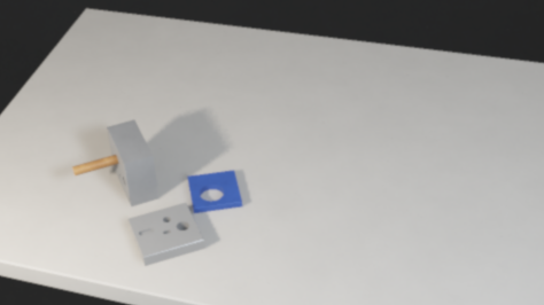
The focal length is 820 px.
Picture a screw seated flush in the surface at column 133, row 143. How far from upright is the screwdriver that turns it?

0 degrees

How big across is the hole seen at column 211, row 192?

1.2 in

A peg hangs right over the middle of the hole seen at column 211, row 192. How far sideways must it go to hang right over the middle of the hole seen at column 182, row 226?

2.9 in

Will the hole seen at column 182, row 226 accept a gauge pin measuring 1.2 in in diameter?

no

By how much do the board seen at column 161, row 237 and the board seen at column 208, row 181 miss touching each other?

0.3 in

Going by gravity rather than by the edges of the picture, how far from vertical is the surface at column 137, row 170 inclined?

0 degrees

